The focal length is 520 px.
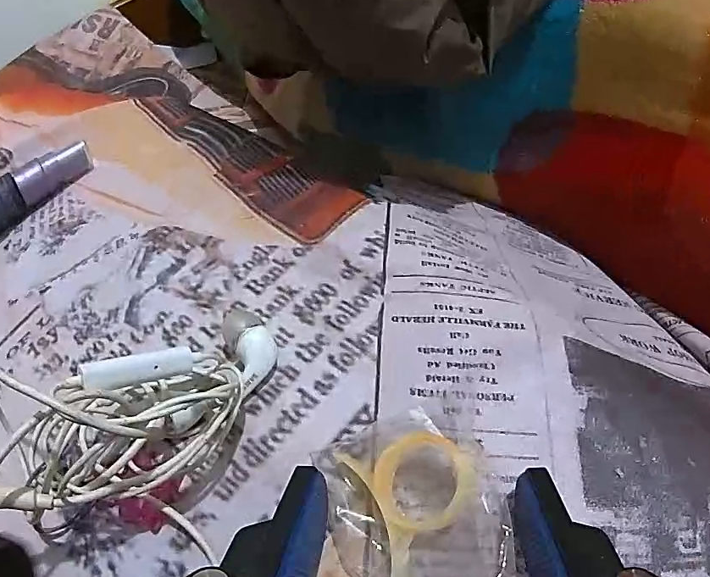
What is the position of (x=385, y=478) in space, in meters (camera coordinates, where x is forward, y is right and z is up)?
(0.123, 0.007, -0.047)

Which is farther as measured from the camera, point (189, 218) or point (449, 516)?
point (189, 218)

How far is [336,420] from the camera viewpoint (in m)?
0.136

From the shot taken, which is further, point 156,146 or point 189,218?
point 156,146

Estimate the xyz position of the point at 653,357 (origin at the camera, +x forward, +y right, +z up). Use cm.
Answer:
(15.3, 9.9, -2.1)

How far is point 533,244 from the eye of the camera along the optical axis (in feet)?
0.726

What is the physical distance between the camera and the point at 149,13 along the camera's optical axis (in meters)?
0.534

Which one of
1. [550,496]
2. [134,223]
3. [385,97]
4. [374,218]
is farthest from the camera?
[385,97]

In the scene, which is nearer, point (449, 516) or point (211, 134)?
point (449, 516)

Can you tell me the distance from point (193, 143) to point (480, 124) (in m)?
0.140

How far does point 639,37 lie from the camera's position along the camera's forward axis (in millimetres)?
174

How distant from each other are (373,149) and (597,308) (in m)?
0.169

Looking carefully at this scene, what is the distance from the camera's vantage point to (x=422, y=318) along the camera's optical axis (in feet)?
0.507

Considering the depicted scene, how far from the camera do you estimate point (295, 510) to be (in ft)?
0.315

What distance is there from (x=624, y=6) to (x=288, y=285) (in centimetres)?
17.7

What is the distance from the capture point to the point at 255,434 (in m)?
0.137

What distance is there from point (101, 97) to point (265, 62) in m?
0.186

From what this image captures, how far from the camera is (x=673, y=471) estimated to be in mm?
112

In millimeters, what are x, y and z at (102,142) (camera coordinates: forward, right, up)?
(270, -146, 87)

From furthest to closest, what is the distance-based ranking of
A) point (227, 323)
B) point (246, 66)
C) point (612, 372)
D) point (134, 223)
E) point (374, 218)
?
point (246, 66) → point (134, 223) → point (374, 218) → point (227, 323) → point (612, 372)

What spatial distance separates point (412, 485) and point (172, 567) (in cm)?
6.6

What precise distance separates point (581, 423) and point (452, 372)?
0.038 meters

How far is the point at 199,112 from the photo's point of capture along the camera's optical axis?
0.911 feet
